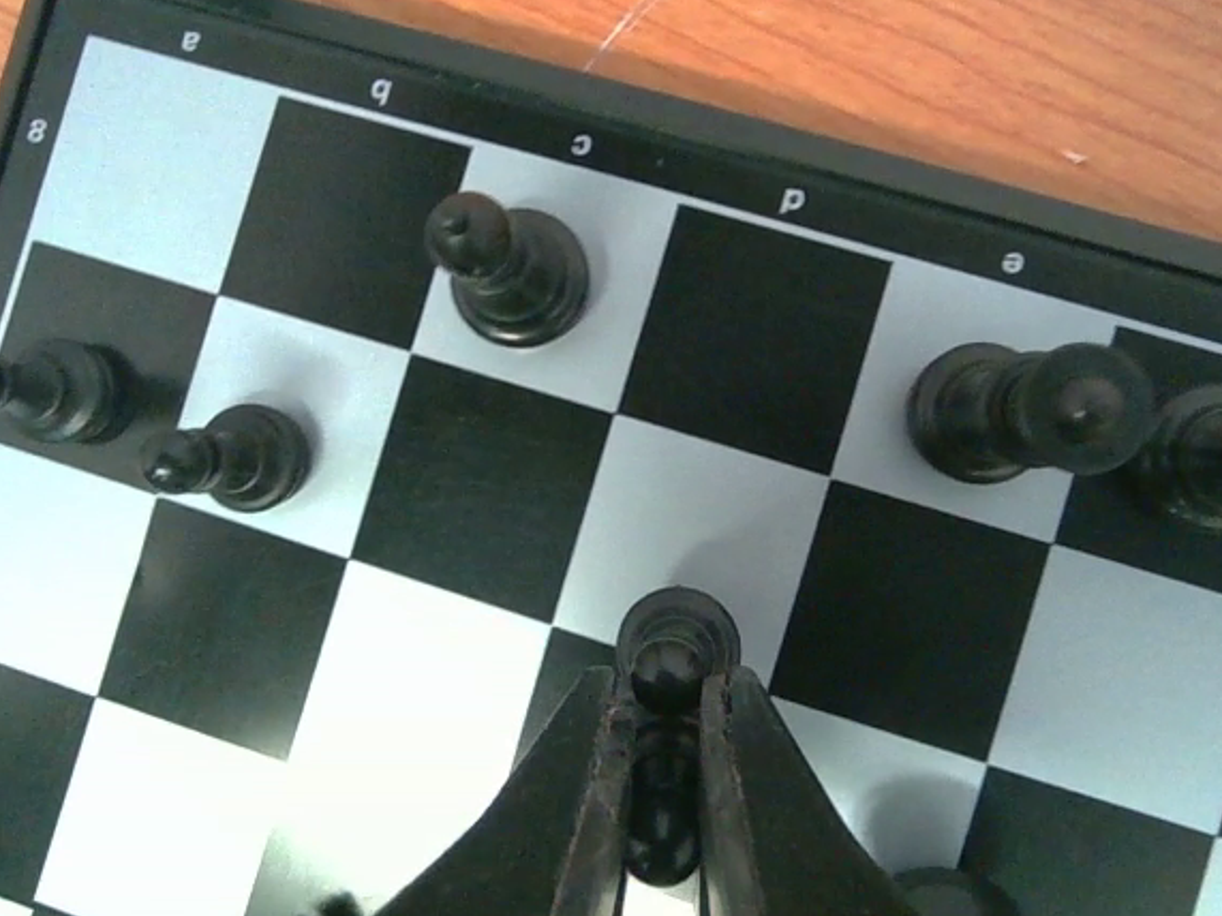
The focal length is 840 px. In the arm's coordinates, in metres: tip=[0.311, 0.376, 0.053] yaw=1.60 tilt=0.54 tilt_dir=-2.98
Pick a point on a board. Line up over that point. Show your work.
Board: pixel (1056, 690)
Spot straight below the gripper: (675, 702)
Offset right in the image ≈ 0.050 m
Offset up in the image ≈ -0.004 m
Image right, in the arm's axes = (cos(yaw), sin(yaw)) = (cos(1.60), sin(1.60)) = (-0.029, 1.000)
Image up, in the arm's axes = (-sin(yaw), cos(yaw)) = (-1.000, -0.029)
Move = offset right × image right + offset up × image up = 0.050 × (-0.029, 1.000) + (-0.004) × (-1.000, -0.029) = (0.003, 0.050) m
Goal = tip + move = (0.311, 0.376) + (0.003, 0.050) = (0.314, 0.426) m
Length of the move = √(0.003² + 0.050²) = 0.050 m
Lined up to begin with (within 0.02 m)? 0.050 ≥ 0.02, so no
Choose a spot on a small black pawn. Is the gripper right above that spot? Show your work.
Small black pawn: pixel (251, 454)
Spot straight below the gripper: (675, 702)
Offset right in the image ≈ -0.058 m
Offset up in the image ≈ 0.029 m
Image right, in the arm's axes = (cos(yaw), sin(yaw)) = (cos(1.60), sin(1.60)) = (-0.029, 1.000)
Image up, in the arm's axes = (-sin(yaw), cos(yaw)) = (-1.000, -0.029)
Move = offset right × image right + offset up × image up = -0.058 × (-0.029, 1.000) + 0.029 × (-1.000, -0.029) = (-0.027, -0.059) m
Goal = tip + move = (0.311, 0.376) + (-0.027, -0.059) = (0.284, 0.317) m
Length of the move = √((-0.027)² + (-0.059)²) = 0.065 m
Lined up (within 0.02 m)? 0.065 ≥ 0.02, so no
